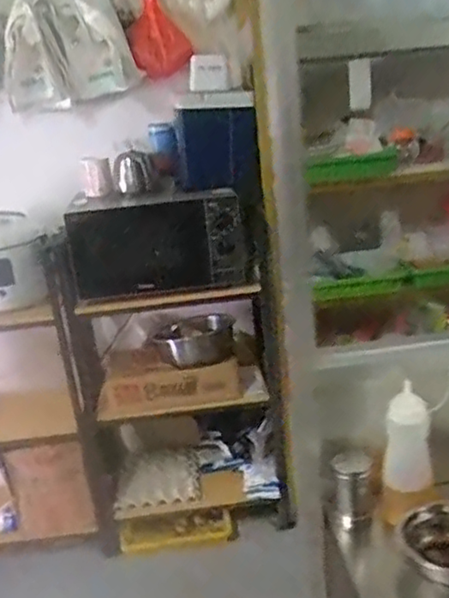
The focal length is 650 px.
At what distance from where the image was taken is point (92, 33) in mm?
1733

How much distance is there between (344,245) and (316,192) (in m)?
0.190

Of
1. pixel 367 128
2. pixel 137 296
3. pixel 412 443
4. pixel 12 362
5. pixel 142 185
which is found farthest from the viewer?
pixel 12 362

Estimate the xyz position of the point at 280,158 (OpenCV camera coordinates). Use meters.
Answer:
(0.078, -0.195, 0.910)

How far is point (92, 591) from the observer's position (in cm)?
215.5

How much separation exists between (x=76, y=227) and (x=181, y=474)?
0.924 m

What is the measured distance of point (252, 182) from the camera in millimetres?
1746

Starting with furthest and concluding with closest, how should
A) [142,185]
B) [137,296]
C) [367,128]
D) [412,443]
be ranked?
[137,296] > [142,185] > [367,128] > [412,443]

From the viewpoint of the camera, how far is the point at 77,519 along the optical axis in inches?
83.91

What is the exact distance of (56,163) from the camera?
1937mm

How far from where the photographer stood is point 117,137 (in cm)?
184.7

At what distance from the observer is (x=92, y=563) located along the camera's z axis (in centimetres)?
215.6

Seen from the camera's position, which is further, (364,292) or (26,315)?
(26,315)

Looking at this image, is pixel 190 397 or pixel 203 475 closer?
pixel 190 397

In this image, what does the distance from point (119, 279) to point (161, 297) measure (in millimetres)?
149

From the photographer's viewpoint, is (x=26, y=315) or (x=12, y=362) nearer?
(x=26, y=315)

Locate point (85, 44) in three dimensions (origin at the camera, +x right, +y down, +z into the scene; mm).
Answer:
(-369, -672, 1754)

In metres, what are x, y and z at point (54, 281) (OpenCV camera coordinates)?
(-0.475, -0.048, 1.822)

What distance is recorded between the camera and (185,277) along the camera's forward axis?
6.663 feet

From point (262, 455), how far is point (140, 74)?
49.22 inches

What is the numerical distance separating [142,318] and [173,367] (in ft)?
0.848

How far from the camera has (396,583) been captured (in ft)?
3.042

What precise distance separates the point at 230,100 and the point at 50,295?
0.737m
